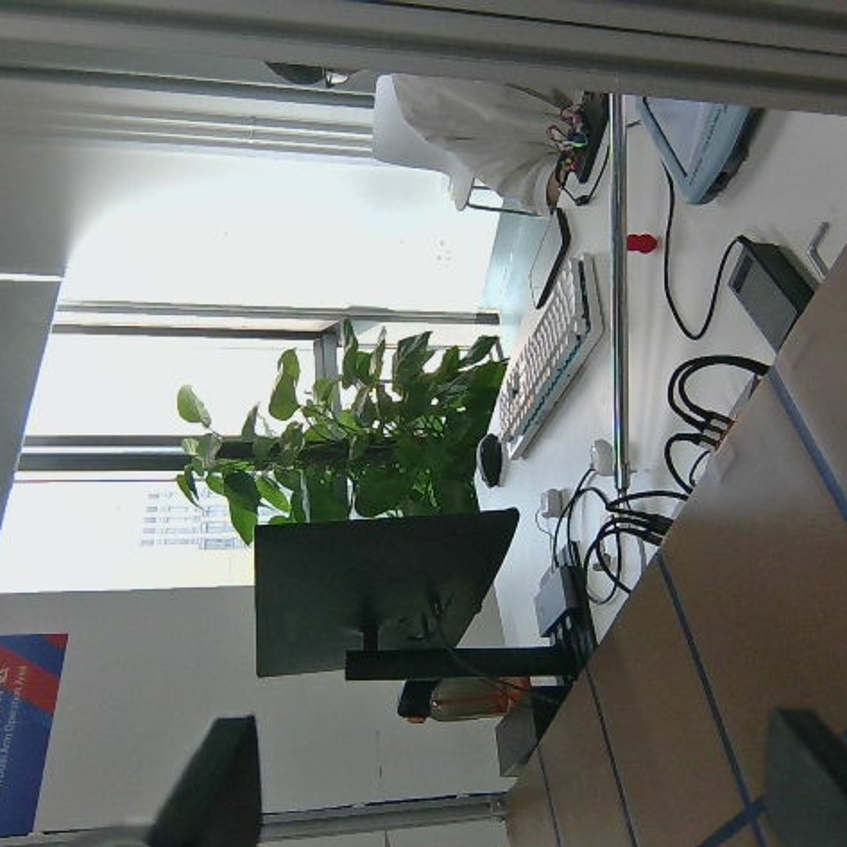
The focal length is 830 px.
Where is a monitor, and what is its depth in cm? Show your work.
Location: (382, 591)
Edges: (254, 602), (492, 587)
Apparent span = √((492 − 254)² + (602 − 587)²) = 238 px
Actual span ≈ 31.6 cm
Distance = focal length × actual span ÷ apparent span = 830 × 31.6 ÷ 238 = 110.2 cm
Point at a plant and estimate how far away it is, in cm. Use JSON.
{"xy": [355, 441], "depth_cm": 303.9}
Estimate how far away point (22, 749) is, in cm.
227.3
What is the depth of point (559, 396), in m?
1.253
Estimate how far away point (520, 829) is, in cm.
121.8
